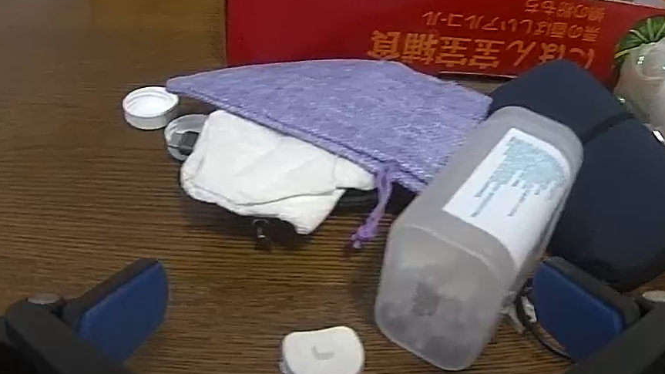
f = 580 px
> The white cloth at x=246, y=167 length?
6.2 cm
> Say which is more distant from the camera: the translucent bottle at x=468, y=240 or the white cloth at x=246, y=167.
The white cloth
> distance from the white cloth at x=246, y=167 to the translucent bottle at x=468, y=240?
9.9 cm
> Along the viewing direction, how far away is the small white lid at x=152, y=105?
29.5 cm
